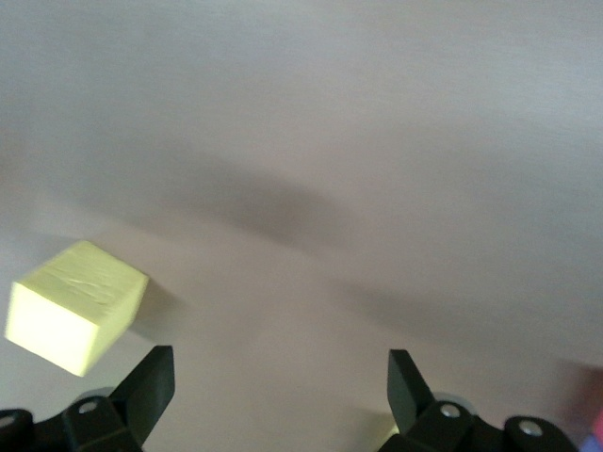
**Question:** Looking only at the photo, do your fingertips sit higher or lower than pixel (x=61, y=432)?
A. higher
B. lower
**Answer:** A

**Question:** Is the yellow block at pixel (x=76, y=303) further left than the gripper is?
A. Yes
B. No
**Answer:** A

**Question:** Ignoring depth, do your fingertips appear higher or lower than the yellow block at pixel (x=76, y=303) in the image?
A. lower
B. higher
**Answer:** A

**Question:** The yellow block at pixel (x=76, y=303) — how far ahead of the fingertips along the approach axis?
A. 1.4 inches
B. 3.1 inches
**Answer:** B

